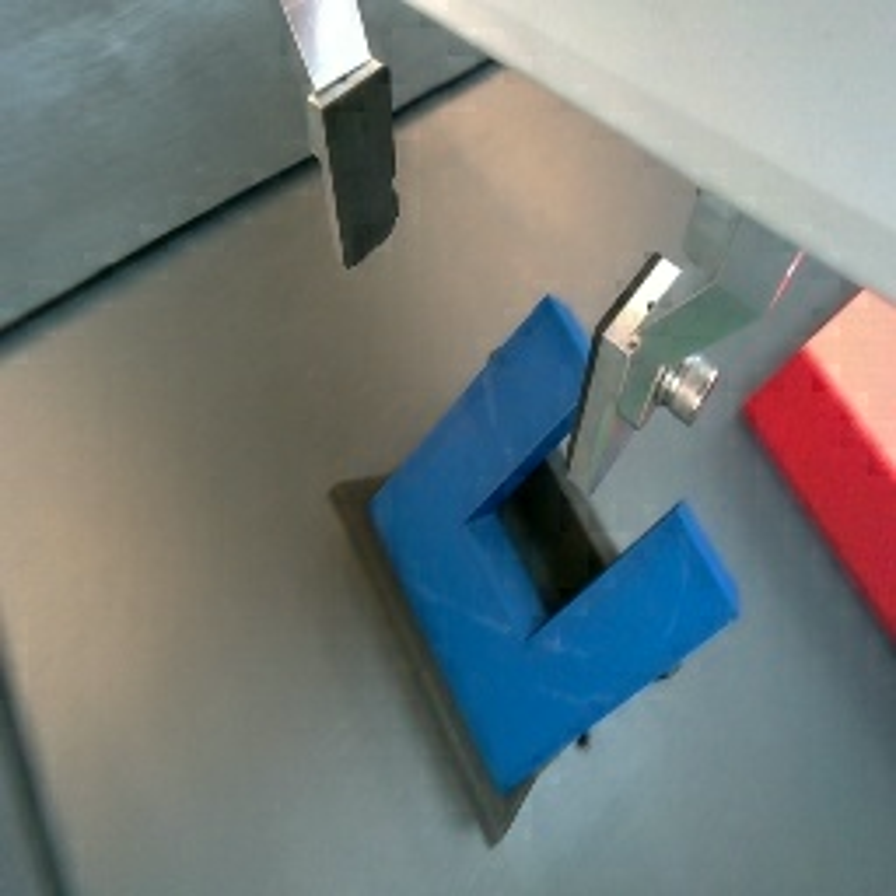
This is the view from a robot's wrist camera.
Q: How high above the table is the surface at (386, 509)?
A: 3.5 cm
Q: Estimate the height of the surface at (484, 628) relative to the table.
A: 4.6 cm
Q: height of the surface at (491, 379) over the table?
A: 7.4 cm
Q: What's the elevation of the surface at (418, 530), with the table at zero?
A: 4.1 cm
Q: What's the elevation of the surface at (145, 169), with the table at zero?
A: 2.5 cm
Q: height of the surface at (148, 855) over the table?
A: 0.0 cm
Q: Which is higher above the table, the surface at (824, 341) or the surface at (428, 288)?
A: The surface at (824, 341)
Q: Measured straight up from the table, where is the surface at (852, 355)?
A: 5.4 cm
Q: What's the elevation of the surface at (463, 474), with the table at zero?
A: 5.8 cm
